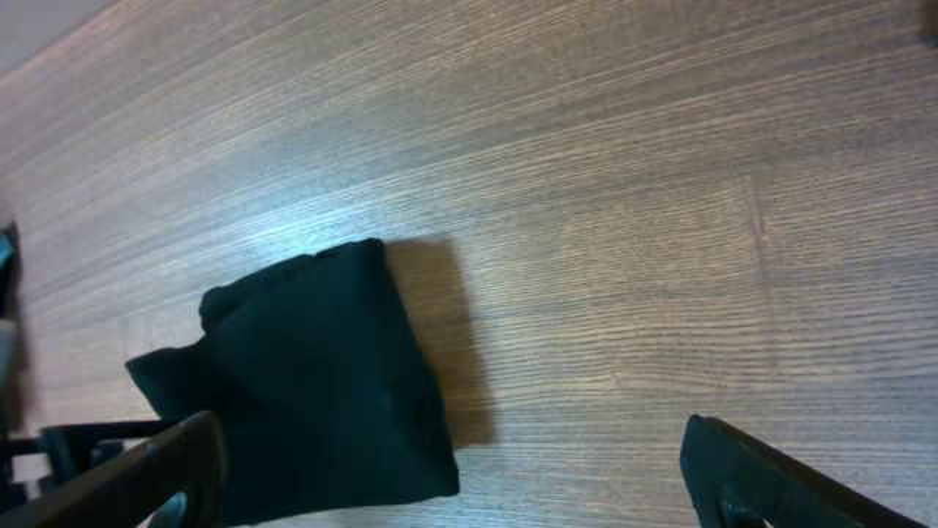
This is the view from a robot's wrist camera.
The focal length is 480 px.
Robot, how far are your fingertips from the cloth located at (308, 368)?
=> 21.0cm
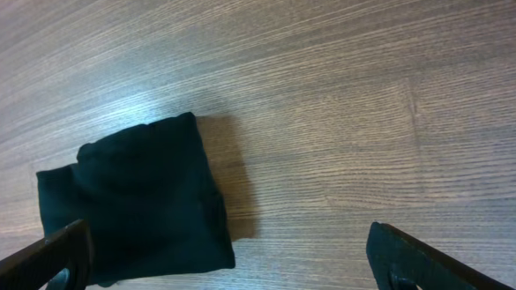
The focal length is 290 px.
Robot, how far are your fingertips from the cloth located at (138, 188)?
=> 18.7cm
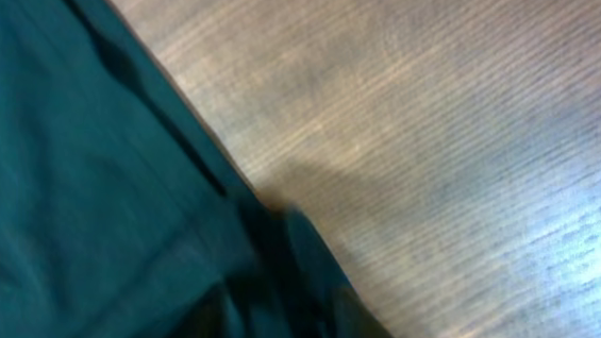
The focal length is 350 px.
Robot, how far are your fingertips from the cloth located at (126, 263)?
=> 7.1cm
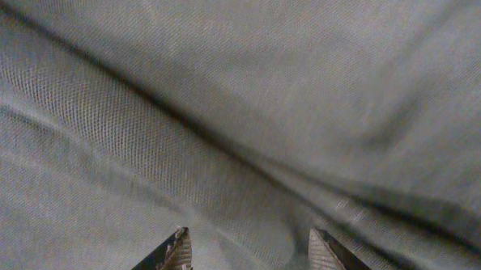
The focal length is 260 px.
Robot, how far are your fingertips from the cloth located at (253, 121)?
=> 4.7cm
